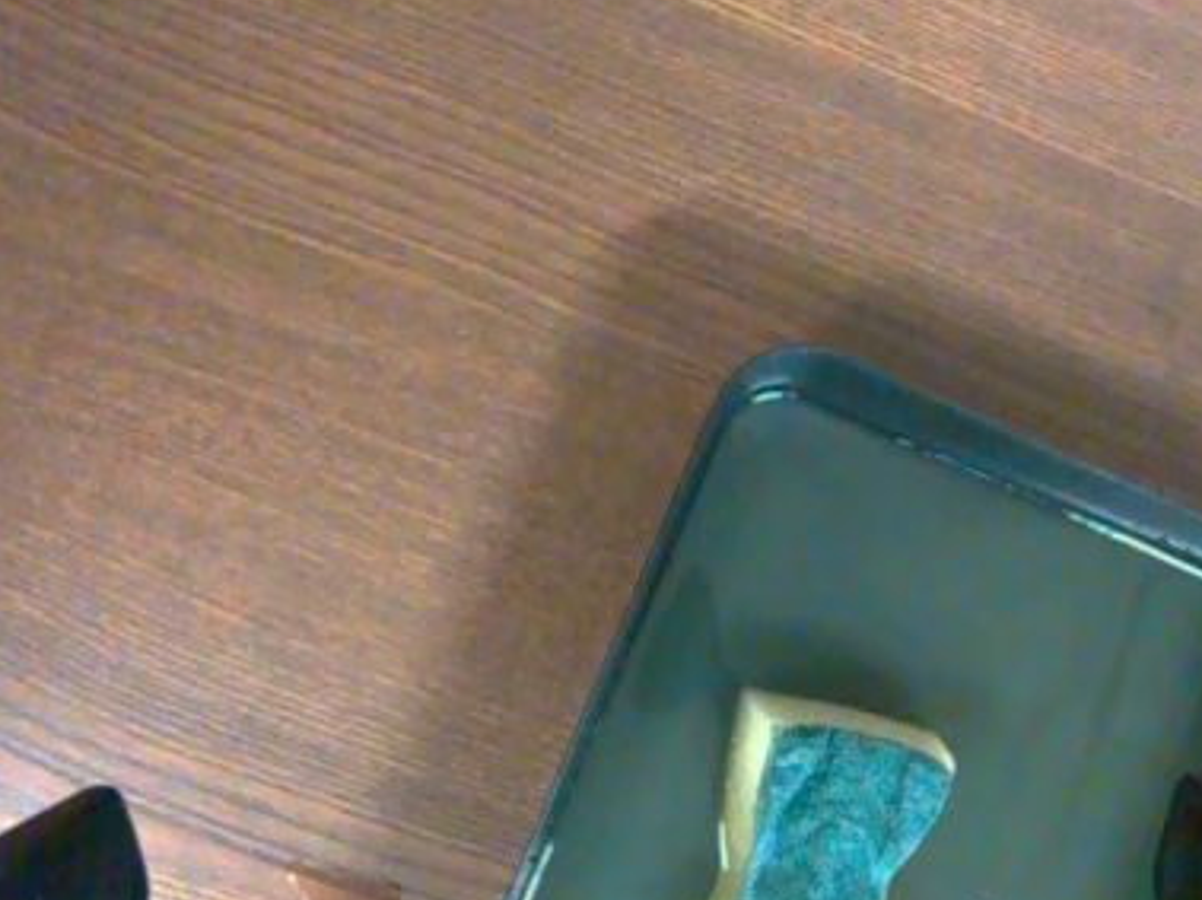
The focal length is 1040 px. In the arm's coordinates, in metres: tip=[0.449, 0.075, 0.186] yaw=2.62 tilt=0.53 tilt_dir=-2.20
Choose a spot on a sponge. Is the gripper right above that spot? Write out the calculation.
Sponge: at (834, 771)
Where the gripper would land: (610, 642)
Offset right in the picture ≈ 0.056 m
Offset up in the picture ≈ -0.030 m
Picture right, in the arm's axes = (cos(yaw), sin(yaw)) = (cos(2.62), sin(2.62)) = (-0.867, 0.498)
Picture up, in the arm's axes = (-sin(yaw), cos(yaw)) = (-0.498, -0.867)
Move = offset right × picture right + offset up × picture up = 0.056 × (-0.867, 0.498) + (-0.030) × (-0.498, -0.867) = (-0.034, 0.054) m
New position = tip + move = (0.449, 0.075) + (-0.034, 0.054) = (0.415, 0.129) m
Length of the move = √((-0.034)² + 0.054²) = 0.064 m
Lined up (within 0.02 m)? 0.064 ≥ 0.02, so no
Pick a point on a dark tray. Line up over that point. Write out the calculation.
Dark tray: at (914, 570)
Where the gripper would land: (610, 642)
Offset right in the picture ≈ 0.085 m
Offset up in the picture ≈ 0.020 m
Picture right, in the arm's axes = (cos(yaw), sin(yaw)) = (cos(2.62), sin(2.62)) = (-0.867, 0.498)
Picture up, in the arm's axes = (-sin(yaw), cos(yaw)) = (-0.498, -0.867)
Move = offset right × picture right + offset up × picture up = 0.085 × (-0.867, 0.498) + 0.020 × (-0.498, -0.867) = (-0.084, 0.025) m
New position = tip + move = (0.449, 0.075) + (-0.084, 0.025) = (0.365, 0.100) m
Length of the move = √((-0.084)² + 0.025²) = 0.088 m
Lined up before the move (within 0.02 m)? 0.088 ≥ 0.02, so no
